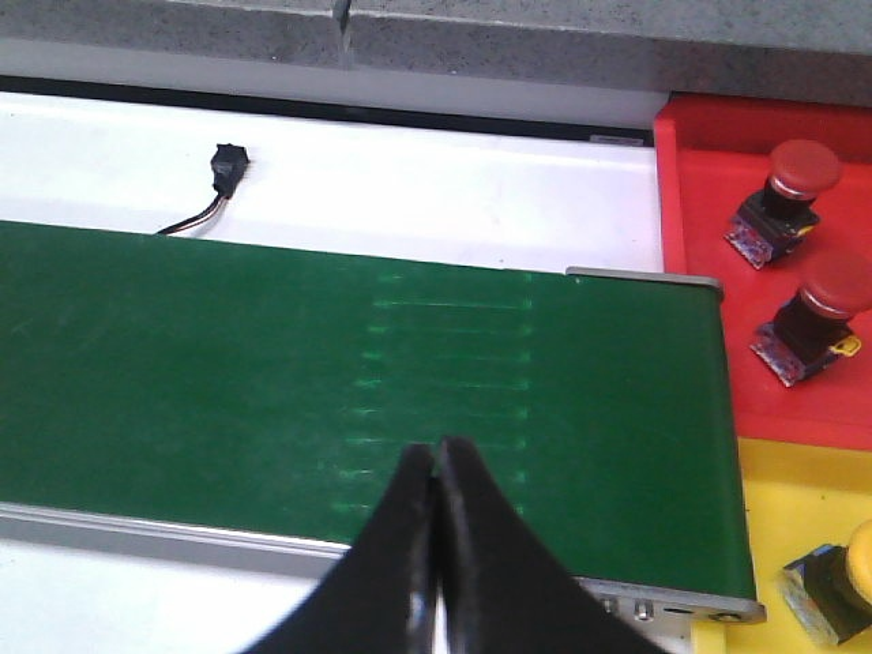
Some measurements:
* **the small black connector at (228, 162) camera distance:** 47 centimetres
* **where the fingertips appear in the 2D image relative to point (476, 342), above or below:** below
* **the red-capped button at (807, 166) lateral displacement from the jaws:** right by 20 centimetres
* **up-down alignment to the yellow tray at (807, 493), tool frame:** down by 14 centimetres
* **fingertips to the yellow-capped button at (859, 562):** 23 centimetres
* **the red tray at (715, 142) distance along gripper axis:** 38 centimetres
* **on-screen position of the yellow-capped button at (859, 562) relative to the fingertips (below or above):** below
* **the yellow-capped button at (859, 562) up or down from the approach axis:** down
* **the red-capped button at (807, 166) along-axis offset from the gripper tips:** 27 centimetres
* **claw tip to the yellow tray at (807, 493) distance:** 30 centimetres
